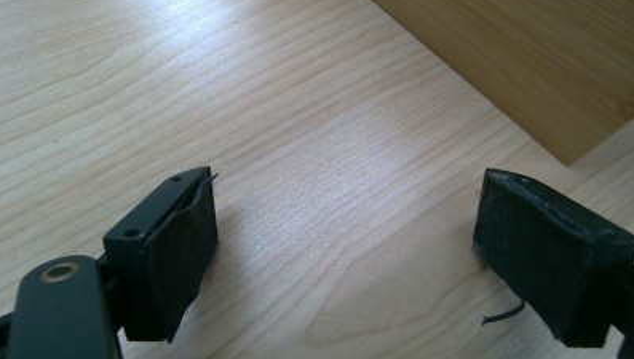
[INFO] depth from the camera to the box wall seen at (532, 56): 105mm
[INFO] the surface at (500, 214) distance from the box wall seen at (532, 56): 56mm
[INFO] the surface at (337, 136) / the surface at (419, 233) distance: 42mm
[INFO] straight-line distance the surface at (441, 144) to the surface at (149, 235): 95mm
